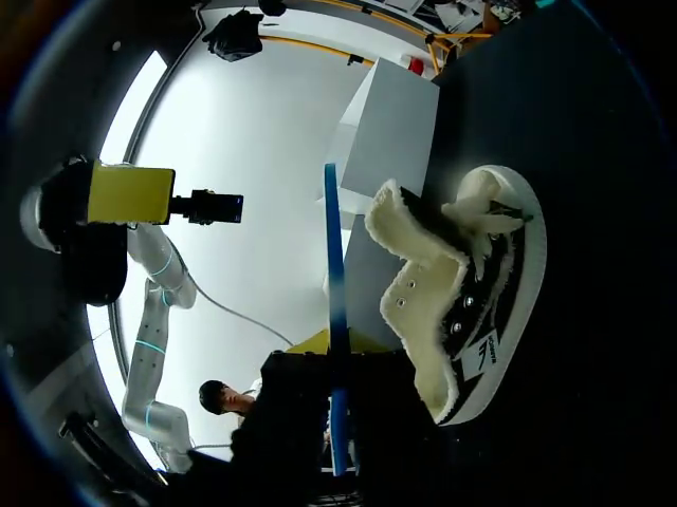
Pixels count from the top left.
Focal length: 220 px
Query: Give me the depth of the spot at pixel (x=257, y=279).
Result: 148.1 cm
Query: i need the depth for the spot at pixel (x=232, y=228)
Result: 140.5 cm
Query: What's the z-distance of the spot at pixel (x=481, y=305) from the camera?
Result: 12.6 cm
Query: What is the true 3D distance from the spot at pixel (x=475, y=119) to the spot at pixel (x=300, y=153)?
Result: 140.8 cm
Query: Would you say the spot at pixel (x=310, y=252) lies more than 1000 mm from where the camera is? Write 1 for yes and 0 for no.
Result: 1
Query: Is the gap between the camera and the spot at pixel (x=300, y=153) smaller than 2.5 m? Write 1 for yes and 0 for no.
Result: 1
